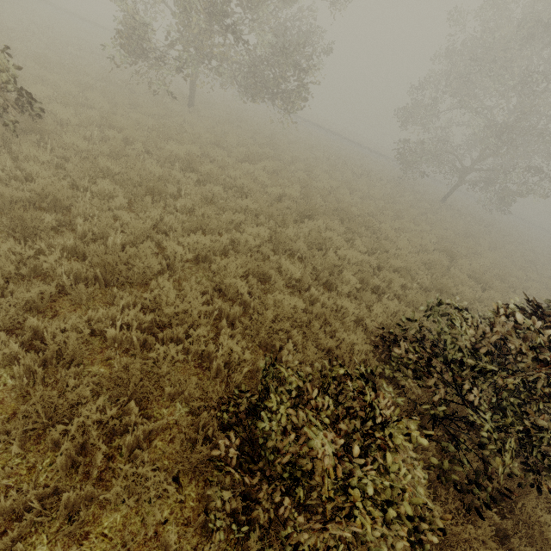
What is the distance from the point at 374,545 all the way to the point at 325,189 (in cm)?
1175

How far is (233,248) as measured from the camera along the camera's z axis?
7012 mm

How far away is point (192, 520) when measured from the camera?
114 inches

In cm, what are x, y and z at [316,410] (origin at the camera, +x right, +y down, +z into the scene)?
(36, 118, 241)

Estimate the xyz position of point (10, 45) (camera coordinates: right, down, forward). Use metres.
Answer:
(-10.78, -9.38, 11.22)

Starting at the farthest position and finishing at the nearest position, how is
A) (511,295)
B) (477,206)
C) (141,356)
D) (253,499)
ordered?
(477,206) → (511,295) → (141,356) → (253,499)

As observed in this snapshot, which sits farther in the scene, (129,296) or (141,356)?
(129,296)

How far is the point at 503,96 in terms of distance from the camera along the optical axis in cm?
1594

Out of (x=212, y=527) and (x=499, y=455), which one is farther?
(x=499, y=455)

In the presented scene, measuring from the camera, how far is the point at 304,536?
5.32 ft

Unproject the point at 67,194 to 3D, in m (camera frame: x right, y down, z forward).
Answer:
(-4.05, -1.58, 5.37)

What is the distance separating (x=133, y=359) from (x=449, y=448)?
182 inches

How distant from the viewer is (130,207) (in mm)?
6824

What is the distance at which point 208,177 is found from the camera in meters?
9.22

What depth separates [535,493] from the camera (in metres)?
4.11

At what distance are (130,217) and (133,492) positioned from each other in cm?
530

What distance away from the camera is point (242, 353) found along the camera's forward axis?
14.6 feet

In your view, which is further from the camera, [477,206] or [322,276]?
[477,206]

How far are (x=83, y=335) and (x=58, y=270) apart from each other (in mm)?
1222

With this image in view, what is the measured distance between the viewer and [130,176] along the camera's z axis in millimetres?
7281

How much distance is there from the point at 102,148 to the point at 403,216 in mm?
14091

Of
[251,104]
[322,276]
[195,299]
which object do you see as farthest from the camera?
[251,104]
